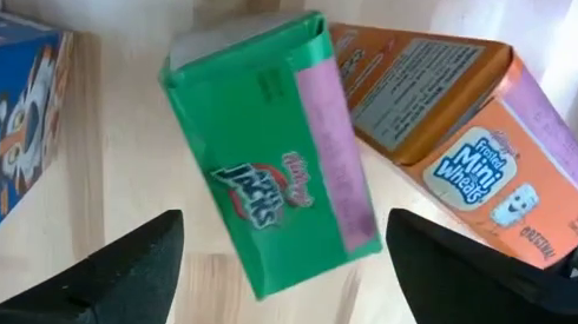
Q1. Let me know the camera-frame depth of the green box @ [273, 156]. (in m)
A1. 0.099

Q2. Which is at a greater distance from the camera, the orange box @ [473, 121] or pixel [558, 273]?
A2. pixel [558, 273]

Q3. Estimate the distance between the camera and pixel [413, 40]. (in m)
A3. 0.142

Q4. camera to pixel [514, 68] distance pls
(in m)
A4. 0.107

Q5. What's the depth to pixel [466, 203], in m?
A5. 0.119

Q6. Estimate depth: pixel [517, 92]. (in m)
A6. 0.111

